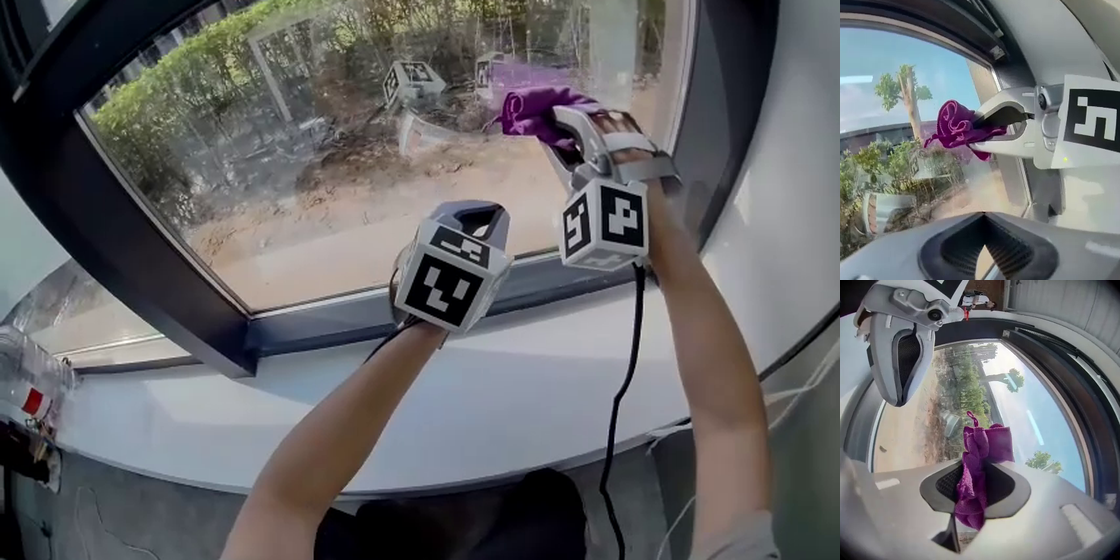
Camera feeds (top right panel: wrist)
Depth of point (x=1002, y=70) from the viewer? Approx. 387 millimeters.
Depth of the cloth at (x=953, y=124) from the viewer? Approx. 152 millimeters.
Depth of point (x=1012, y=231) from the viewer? Approx. 63 millimeters.
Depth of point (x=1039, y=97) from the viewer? Approx. 124 millimeters.
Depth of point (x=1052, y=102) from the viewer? Approx. 105 millimeters.
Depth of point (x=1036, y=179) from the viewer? Approx. 375 millimeters.
